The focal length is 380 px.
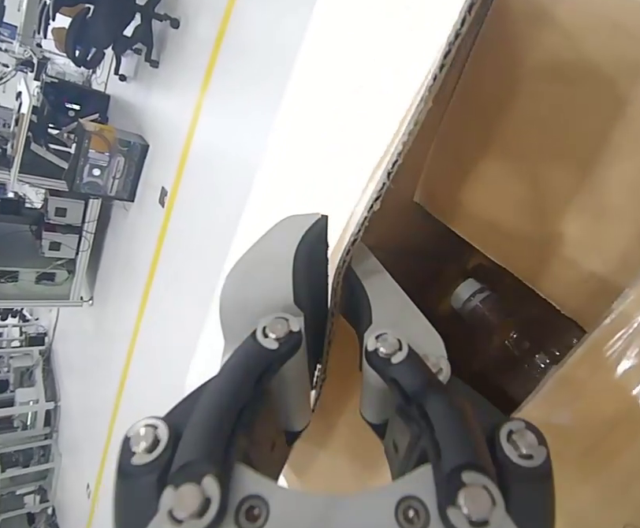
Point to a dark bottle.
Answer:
(507, 325)

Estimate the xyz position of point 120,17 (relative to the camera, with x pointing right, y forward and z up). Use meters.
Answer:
(-1.330, 2.405, 1.630)

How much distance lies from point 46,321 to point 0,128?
2.829 meters

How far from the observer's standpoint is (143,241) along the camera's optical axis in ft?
8.644

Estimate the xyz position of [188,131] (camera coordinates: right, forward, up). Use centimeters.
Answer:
(-77.4, 220.5, 78.2)

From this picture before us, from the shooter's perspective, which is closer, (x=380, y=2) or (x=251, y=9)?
(x=380, y=2)

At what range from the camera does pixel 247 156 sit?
1.766 metres

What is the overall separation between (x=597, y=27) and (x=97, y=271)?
386.7 centimetres

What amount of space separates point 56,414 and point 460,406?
547.7 centimetres

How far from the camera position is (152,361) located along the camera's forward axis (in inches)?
95.98

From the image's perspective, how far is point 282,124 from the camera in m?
0.537

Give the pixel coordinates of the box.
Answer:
(555, 143)

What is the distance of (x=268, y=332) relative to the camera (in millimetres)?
90

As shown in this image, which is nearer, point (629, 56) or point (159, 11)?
point (629, 56)

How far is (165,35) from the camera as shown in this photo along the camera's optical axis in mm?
2530

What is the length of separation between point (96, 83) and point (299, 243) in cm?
443.9

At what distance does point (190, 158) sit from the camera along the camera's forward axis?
2.179 meters

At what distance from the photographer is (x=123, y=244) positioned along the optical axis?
2926mm

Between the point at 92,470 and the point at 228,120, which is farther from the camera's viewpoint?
the point at 92,470
